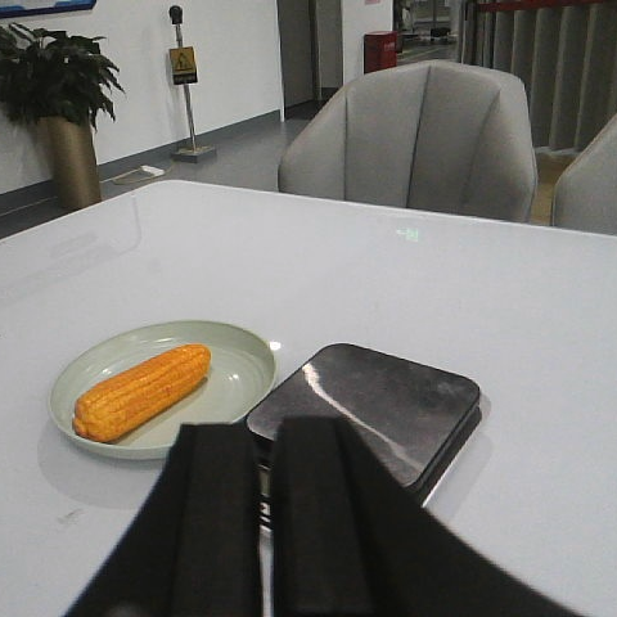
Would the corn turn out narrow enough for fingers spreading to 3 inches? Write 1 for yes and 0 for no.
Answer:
1
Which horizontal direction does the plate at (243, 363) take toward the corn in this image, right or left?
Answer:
left
